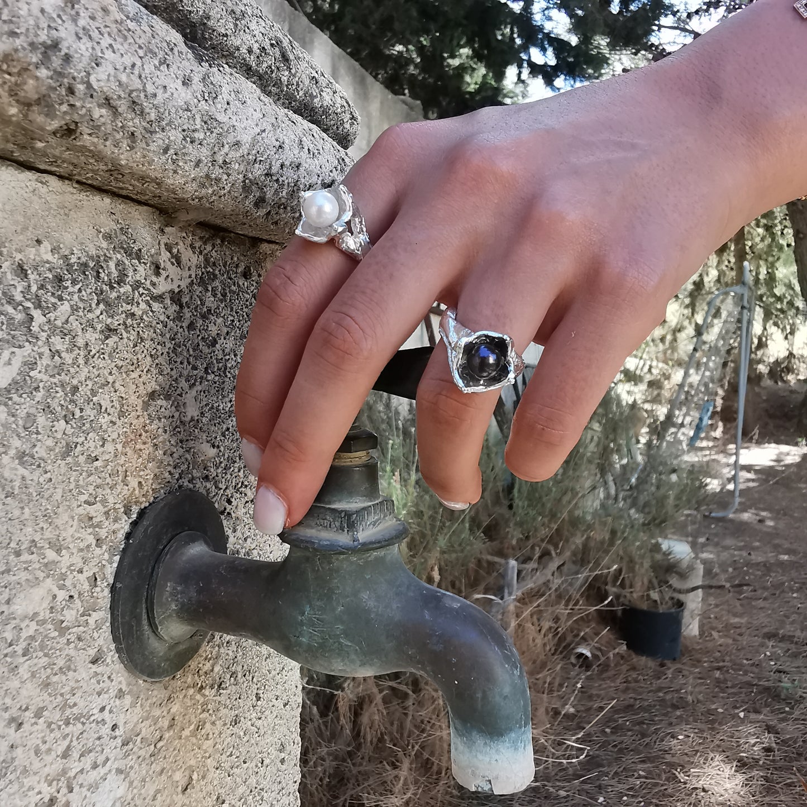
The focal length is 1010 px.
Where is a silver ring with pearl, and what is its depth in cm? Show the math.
Location: (478, 356)
Edge pixels: (440, 325), (512, 382)
Apparent span = √((512 − 440)² + (382 − 325)²) = 92 px
True span ≈ 2.2 cm
Distance = focal length × true span ÷ apparent span = 1010 × 2.2 ÷ 92 = 24.2 cm
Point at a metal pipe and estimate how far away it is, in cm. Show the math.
Location: (362, 636)
Edge pixels: (165, 552), (527, 710)
Apparent span = √((527 − 165)² + (710 − 552)²) = 395 px
True span ≈ 10.9 cm
Distance = focal length × true span ÷ apparent span = 1010 × 10.9 ÷ 395 = 27.9 cm
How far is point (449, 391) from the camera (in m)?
0.247
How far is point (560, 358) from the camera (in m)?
0.246
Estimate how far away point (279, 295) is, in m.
0.259
